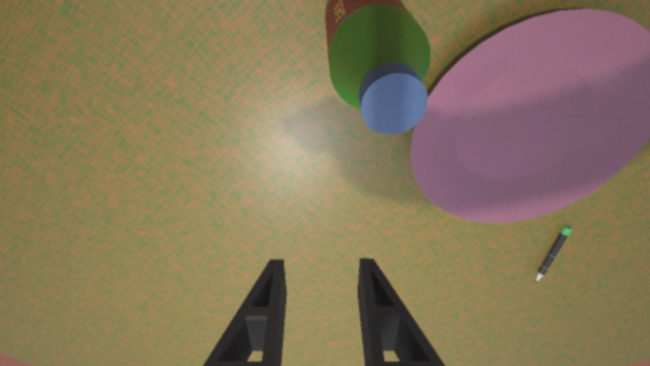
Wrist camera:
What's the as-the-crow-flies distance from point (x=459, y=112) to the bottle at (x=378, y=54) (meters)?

0.196 m

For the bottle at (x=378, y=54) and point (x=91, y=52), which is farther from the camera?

Point (x=91, y=52)

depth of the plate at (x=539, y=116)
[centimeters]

35.8 cm

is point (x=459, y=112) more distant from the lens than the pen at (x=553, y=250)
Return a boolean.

False

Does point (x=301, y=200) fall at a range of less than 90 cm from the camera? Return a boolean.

True

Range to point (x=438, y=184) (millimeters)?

390 mm

